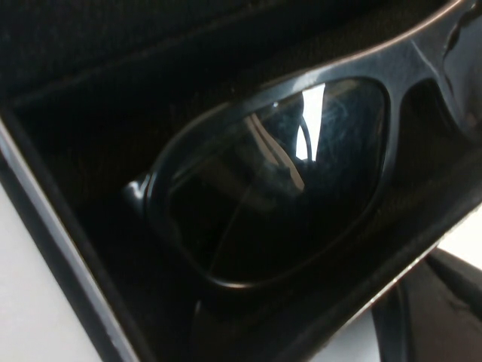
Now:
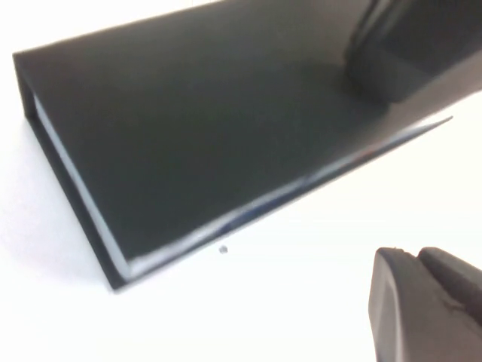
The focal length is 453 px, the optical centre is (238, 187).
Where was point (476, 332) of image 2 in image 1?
on the gripper
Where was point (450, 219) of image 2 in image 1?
out of view
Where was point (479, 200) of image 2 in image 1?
out of view
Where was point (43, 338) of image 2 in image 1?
out of view
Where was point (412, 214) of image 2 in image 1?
out of view
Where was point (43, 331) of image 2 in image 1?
out of view
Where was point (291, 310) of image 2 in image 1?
out of view
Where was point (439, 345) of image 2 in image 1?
on the gripper
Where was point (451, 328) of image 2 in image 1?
on the gripper
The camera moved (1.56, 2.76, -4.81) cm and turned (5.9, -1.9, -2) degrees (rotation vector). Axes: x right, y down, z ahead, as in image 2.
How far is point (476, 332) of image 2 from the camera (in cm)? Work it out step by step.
Match in image 1: it moves with the camera, so can't triangulate
Estimated depth: about 7.5 cm
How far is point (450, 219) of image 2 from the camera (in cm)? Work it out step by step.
Match in image 1: out of view, so can't triangulate
Estimated depth: about 19.0 cm
